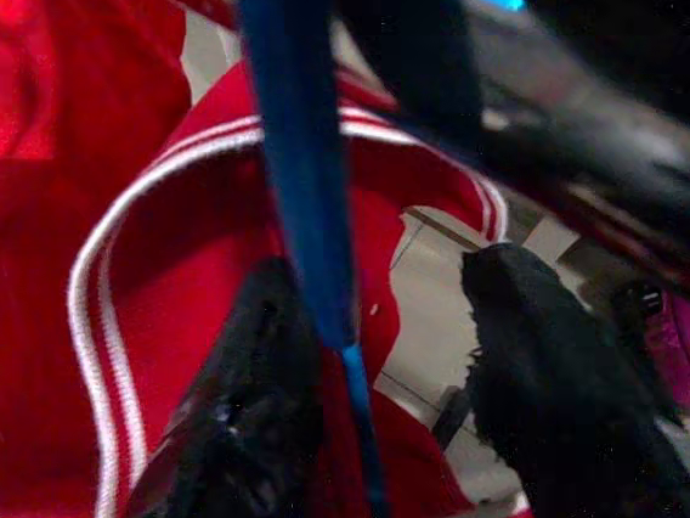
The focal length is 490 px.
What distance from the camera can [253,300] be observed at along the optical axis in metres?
0.077

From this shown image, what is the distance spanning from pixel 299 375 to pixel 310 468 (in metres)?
0.013

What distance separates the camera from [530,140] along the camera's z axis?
5.7cm

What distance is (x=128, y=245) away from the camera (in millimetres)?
108

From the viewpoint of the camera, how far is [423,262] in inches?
31.35

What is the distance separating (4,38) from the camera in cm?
21.0

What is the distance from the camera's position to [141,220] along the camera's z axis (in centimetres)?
10.7

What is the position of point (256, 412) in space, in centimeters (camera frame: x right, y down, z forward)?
(-1.1, 1.9, 6.3)

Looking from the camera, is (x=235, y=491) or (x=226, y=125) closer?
(x=235, y=491)

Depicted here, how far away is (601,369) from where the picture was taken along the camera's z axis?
0.202ft

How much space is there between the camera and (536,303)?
0.242 feet

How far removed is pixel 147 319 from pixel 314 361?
0.054 meters

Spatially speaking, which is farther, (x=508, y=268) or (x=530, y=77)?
(x=508, y=268)

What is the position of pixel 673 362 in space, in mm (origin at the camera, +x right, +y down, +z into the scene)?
(482, 152, 705)

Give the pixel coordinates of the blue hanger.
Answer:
(303,141)

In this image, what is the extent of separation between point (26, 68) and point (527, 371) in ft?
0.799

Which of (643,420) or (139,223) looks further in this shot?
(139,223)

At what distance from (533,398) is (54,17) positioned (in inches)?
10.36
